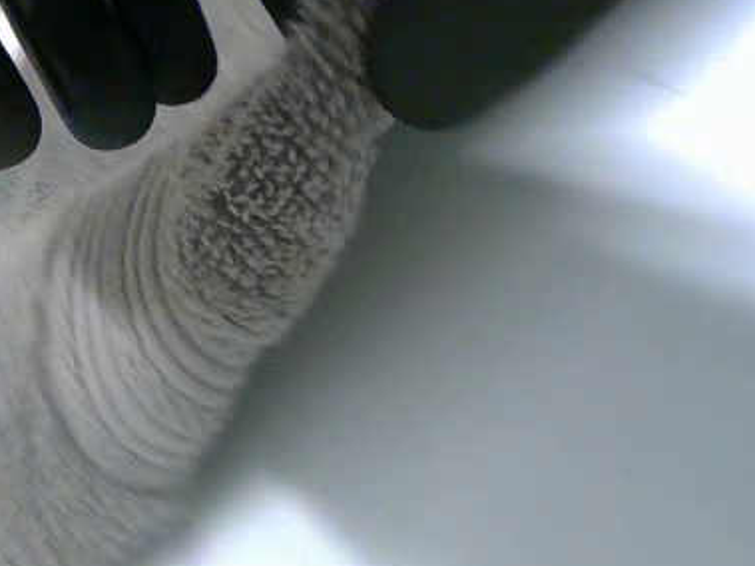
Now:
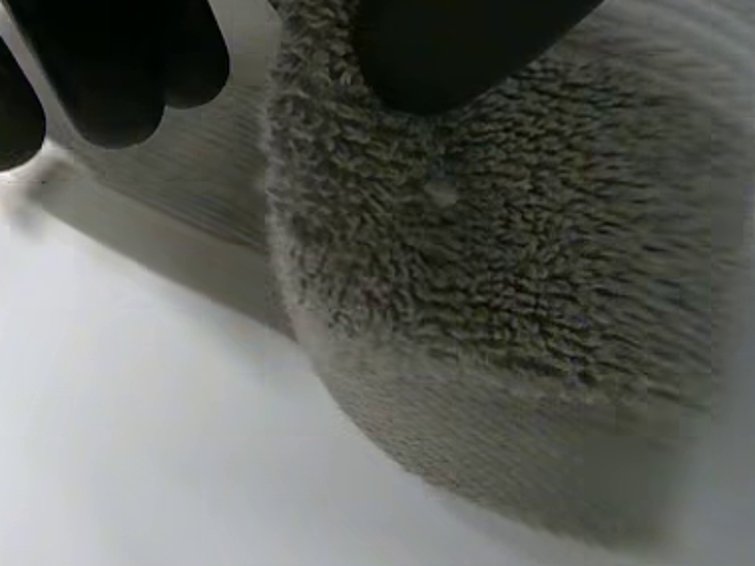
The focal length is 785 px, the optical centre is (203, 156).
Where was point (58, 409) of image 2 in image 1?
out of view
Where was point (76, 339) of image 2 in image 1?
out of view
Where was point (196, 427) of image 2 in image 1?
out of view
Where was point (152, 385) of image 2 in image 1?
out of view
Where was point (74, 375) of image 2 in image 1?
out of view
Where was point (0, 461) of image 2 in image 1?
out of view
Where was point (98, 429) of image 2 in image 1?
out of view
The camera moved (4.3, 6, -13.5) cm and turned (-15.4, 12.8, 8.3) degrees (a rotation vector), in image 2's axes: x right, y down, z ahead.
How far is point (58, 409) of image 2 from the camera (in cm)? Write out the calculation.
In image 1: out of view, so can't triangulate
Estimated depth ~ 25.0 cm
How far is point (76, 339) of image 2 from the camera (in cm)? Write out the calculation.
In image 1: out of view, so can't triangulate
Estimated depth ~ 25.3 cm
